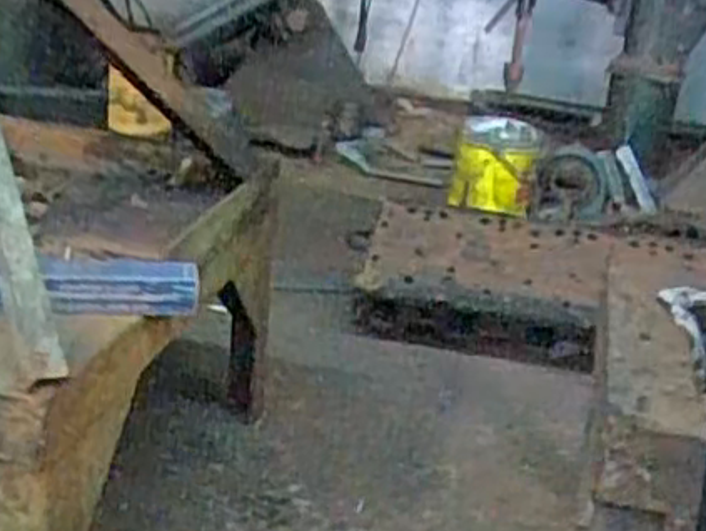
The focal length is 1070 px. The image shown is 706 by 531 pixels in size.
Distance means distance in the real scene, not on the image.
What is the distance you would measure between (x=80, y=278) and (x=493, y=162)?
1475 mm

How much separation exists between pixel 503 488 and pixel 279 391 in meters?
0.33

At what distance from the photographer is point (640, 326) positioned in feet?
3.38

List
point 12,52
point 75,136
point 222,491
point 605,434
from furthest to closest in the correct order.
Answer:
point 12,52, point 75,136, point 222,491, point 605,434

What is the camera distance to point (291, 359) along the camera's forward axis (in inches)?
61.79

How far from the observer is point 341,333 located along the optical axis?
5.346 feet

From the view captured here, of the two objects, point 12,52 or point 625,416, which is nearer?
point 625,416

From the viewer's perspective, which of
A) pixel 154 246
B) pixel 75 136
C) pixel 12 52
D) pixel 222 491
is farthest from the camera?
pixel 12 52

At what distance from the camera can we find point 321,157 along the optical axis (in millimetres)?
2720

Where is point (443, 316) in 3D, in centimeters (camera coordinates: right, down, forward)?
(13.9, 7.8, 165.2)

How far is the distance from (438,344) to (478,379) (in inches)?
3.35

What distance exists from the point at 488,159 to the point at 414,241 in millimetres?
602

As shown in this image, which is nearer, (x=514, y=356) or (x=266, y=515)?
(x=266, y=515)

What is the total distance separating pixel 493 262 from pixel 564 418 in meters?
0.29

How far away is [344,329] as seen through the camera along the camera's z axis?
5.370ft

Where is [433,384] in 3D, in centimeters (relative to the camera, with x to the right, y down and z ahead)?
(11.6, 17.3, 155.3)

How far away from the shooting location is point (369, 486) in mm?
1295

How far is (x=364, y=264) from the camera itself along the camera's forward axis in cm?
170.7

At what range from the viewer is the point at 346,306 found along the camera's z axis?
5.491 ft

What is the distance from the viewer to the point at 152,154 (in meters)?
1.32

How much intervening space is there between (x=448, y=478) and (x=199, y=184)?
47.9 centimetres

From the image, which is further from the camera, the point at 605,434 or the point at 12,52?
the point at 12,52

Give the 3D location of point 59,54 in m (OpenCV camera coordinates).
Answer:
(-0.593, -0.426, 2.178)
